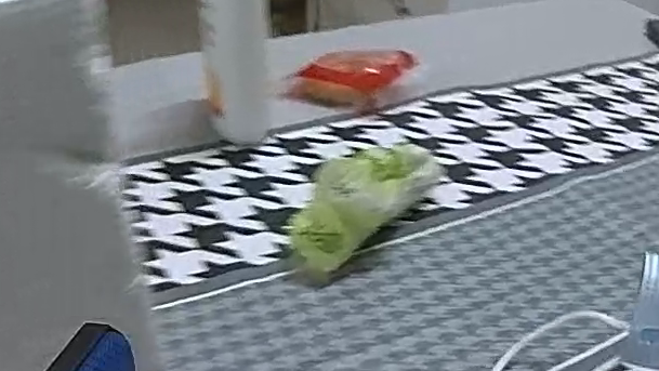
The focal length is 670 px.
- A horizontal line sweeps up the photo from the bottom edge. Which of the green plastic snack packet seen at <366, 189> or the red snack packet seen at <347, 77> does it touch first?
- the green plastic snack packet
- Of the red snack packet seen at <347, 77> and the green plastic snack packet seen at <366, 189>, is the red snack packet seen at <347, 77> the one that isn't nearer the camera?
- yes
